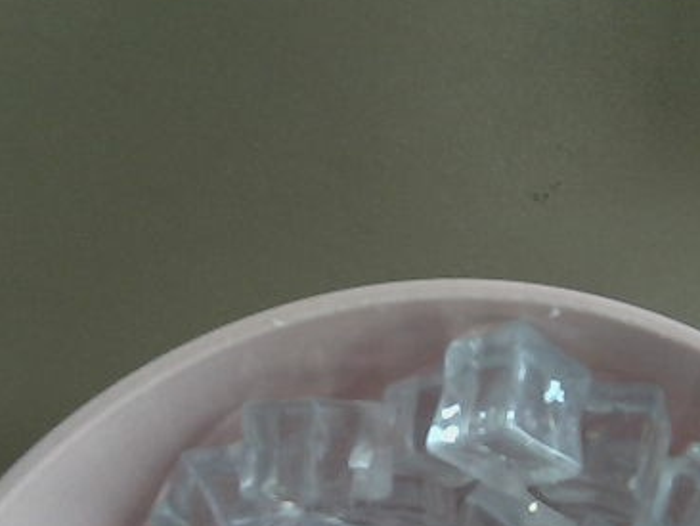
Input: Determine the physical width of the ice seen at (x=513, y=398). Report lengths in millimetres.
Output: Maybe 26 millimetres.
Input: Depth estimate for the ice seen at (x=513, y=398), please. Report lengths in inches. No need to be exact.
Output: Approximately 6 inches.
